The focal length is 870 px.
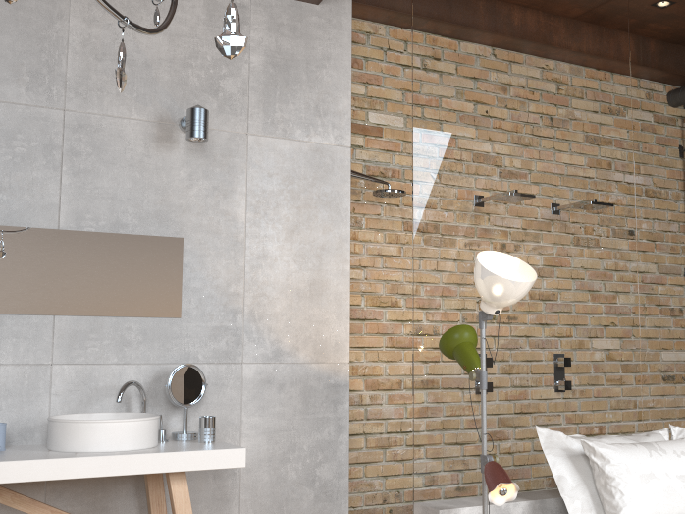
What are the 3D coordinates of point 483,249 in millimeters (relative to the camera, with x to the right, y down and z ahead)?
(678, -38, 4160)

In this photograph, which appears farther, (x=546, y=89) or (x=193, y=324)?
(x=546, y=89)

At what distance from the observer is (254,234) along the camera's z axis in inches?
170

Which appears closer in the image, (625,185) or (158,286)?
(158,286)

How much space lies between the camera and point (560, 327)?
14.2 ft

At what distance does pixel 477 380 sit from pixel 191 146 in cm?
176

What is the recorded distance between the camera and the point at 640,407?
4.51m

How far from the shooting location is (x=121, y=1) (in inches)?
163

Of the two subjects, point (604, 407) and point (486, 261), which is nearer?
point (486, 261)

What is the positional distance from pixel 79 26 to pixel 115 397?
5.56 feet

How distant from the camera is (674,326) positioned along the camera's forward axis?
15.4 feet

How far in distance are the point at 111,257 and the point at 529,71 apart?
2248 millimetres

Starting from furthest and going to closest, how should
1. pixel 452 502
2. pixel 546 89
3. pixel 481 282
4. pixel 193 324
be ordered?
pixel 546 89 > pixel 193 324 > pixel 452 502 > pixel 481 282

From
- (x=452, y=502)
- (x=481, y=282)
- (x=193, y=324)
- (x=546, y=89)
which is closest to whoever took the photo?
(x=481, y=282)

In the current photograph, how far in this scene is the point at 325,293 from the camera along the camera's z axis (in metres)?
4.46

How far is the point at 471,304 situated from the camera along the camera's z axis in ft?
13.4

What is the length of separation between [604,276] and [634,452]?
104 centimetres

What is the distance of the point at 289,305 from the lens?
4.37m

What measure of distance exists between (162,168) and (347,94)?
3.59 ft

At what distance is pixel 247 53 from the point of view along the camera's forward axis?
440 centimetres

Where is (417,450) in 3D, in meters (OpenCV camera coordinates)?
(0.34, 0.86, 3.89)

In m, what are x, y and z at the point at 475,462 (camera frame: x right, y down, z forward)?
(0.62, 0.95, 4.02)

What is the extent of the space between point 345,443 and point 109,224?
159 centimetres
